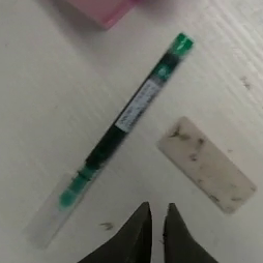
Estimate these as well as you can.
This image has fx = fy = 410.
[request] Width across the speckled eraser seen at <206, 164>, please.
Options: 12 millimeters | 41 millimeters | 75 millimeters | 23 millimeters
[reply] 23 millimeters
[request] What would the speckled eraser seen at <206, 164> measure tip to tip?
Options: 215 millimeters | 56 millimeters | 110 millimeters | 29 millimeters
[reply] 56 millimeters
